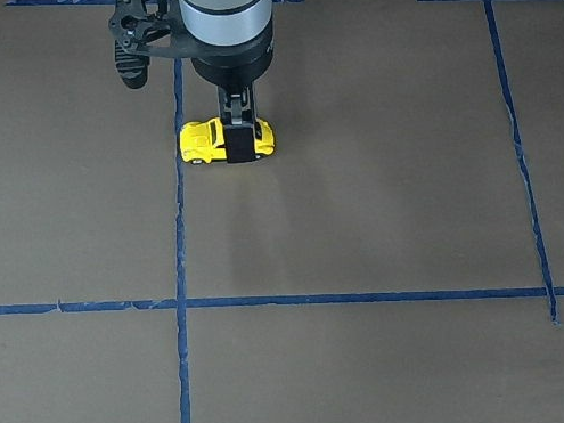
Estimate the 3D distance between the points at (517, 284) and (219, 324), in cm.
33.0
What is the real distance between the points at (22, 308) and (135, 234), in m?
0.142
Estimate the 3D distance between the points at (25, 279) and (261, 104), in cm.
33.8
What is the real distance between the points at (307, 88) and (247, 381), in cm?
36.4
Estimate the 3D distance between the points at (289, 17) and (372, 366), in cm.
44.8
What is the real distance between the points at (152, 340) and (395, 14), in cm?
51.8
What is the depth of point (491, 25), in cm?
100.6
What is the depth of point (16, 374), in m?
0.795
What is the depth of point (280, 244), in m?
0.867
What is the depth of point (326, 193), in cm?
89.6
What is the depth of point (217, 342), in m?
0.817
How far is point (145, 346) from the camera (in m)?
0.815
